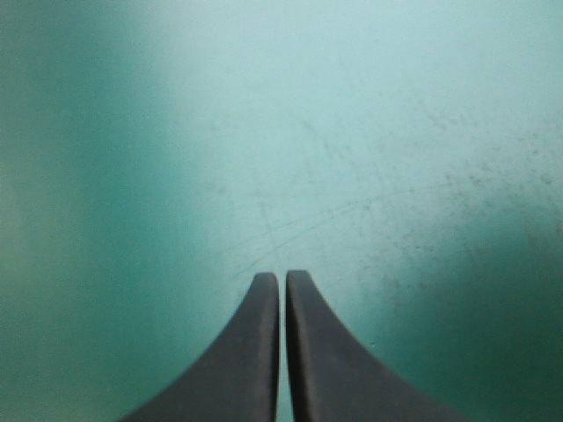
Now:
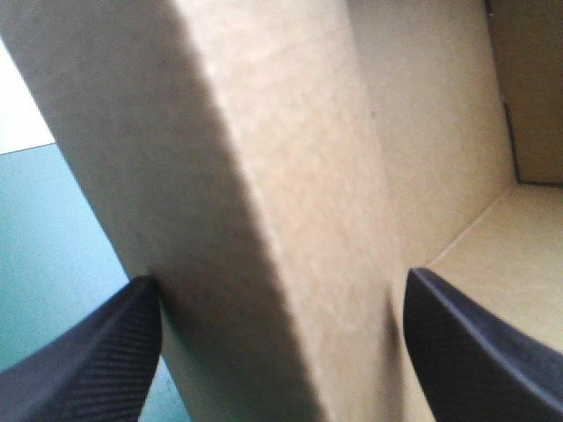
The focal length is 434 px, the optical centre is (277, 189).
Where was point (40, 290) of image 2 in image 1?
[313, 65]
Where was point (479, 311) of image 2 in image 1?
on the gripper
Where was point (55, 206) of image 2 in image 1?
out of view
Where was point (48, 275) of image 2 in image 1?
[320, 52]
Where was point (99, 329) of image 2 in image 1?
on the gripper
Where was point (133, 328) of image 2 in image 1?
on the gripper
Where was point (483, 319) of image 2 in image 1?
on the gripper
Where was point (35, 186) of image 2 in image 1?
out of view
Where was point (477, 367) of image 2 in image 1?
on the gripper
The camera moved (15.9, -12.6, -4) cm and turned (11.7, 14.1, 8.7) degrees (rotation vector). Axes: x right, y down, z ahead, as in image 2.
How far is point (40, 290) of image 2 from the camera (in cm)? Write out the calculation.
Same point in image 1: (313, 65)
Lens distortion: small
Corrected for the turn = (313, 65) rotated by (-11.7, -14.1, -8.7) degrees = (194, 160)
Shift in x = 194 − 40 = 154 px
Pixels from centre = 194 − 277 = -83 px
Depth = (focal length × move right − pixels from centre × move ahead) / shift = (434 × 15.9 − (-83) × (-4)) / 154 = (6900.6 − 332) / 154 = 6568.6 / 154 = 42.7 cm
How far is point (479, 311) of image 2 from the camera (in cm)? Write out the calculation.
Same point in image 1: it moves with the camera, so can't triangulate
Depth ≈ 9.2 cm
